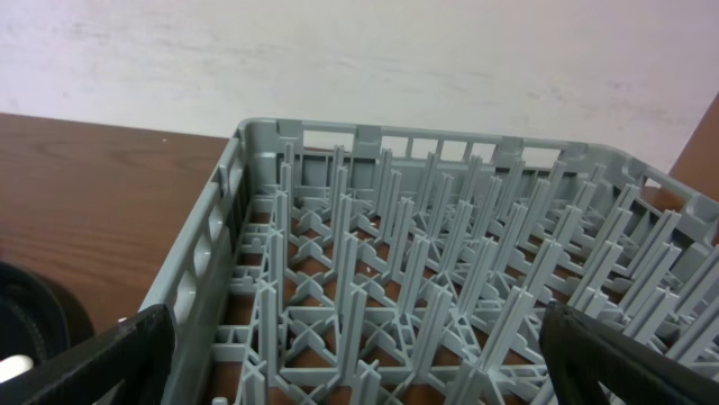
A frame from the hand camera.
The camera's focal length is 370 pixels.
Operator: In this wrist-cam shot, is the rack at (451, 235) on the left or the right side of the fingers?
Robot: Right
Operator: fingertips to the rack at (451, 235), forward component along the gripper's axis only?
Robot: 23.2 centimeters
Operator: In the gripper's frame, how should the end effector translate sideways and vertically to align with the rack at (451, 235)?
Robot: Right by 8.9 centimeters and down by 10.3 centimeters
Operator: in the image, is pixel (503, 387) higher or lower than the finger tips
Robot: Lower
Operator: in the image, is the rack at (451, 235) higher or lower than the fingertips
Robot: Higher
